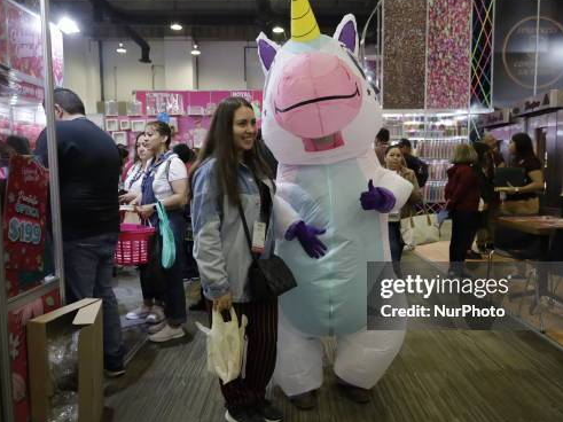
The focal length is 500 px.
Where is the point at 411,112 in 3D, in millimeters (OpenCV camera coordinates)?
(2048, -1546, 7765)

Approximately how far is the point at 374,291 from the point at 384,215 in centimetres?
39

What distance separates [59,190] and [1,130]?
19.7 inches

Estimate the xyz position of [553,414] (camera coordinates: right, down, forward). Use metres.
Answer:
(1.33, 1.00, 2.36)

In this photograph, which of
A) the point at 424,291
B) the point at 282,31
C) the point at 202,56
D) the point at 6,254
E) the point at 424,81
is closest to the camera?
the point at 6,254

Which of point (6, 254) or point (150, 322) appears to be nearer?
point (6, 254)

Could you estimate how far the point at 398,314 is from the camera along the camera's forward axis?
248cm

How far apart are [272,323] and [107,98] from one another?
1323 centimetres

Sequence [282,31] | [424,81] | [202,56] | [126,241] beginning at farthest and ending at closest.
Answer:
[202,56] > [282,31] > [424,81] > [126,241]

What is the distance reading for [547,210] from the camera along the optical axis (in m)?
6.07

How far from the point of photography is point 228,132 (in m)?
2.20

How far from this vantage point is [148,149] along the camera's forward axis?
3650mm

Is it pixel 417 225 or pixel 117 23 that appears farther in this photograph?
pixel 117 23

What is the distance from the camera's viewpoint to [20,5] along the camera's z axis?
224cm

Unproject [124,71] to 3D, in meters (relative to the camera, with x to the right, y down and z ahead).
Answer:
(-4.34, -3.86, 14.03)

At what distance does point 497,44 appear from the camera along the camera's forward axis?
7.68m

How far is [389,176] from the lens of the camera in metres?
2.46

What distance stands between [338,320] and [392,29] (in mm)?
6263

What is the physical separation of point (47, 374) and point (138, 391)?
734 millimetres

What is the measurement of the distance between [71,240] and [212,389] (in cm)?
110

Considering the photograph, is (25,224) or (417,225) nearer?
(25,224)

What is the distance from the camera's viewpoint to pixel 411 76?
7548 millimetres

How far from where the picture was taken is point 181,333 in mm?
3626
